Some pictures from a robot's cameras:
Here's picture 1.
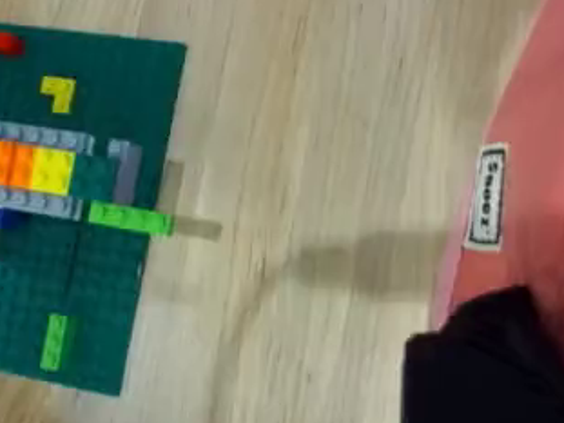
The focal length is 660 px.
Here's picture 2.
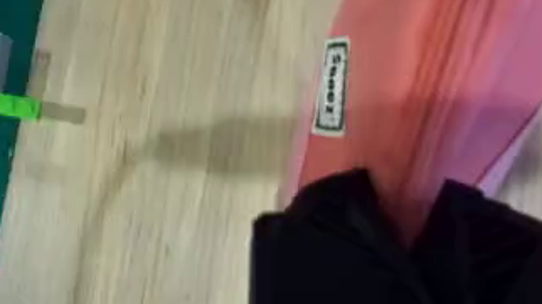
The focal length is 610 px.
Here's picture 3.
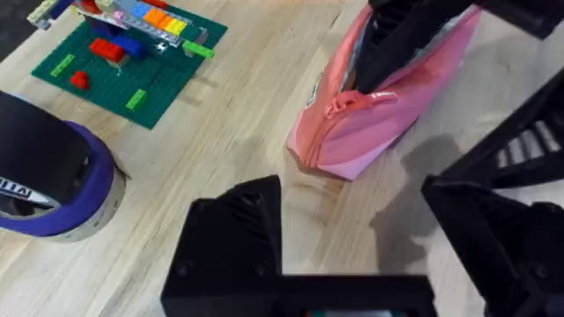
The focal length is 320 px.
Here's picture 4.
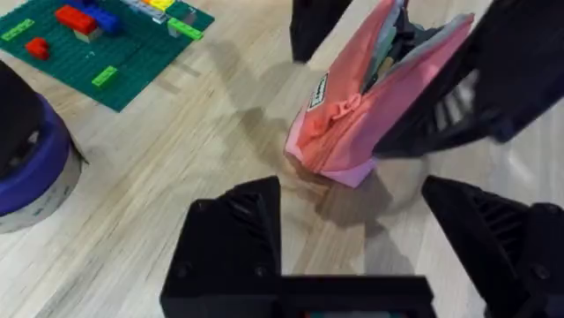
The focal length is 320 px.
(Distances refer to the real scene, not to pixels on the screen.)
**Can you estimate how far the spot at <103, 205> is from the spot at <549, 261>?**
27.5 cm

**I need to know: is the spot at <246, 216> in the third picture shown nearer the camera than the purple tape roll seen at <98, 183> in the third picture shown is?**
Yes

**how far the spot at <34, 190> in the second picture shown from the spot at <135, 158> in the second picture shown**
5.3 cm

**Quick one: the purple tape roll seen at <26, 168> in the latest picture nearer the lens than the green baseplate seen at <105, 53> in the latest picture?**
Yes

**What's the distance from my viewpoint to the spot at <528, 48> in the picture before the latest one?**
38.9 cm

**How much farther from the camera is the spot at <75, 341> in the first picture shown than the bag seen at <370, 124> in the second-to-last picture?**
4.6 cm

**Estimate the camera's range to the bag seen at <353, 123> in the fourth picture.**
23.1 cm

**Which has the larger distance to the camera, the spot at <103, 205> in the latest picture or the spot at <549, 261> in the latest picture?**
The spot at <103, 205> in the latest picture

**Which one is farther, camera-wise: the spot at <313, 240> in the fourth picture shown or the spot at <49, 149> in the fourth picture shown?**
The spot at <313, 240> in the fourth picture shown

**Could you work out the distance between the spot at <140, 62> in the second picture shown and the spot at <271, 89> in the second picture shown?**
6.4 cm

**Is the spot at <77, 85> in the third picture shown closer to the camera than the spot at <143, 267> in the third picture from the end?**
No

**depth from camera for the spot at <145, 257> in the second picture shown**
27.9 cm

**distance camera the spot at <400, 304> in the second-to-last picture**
9.9 cm

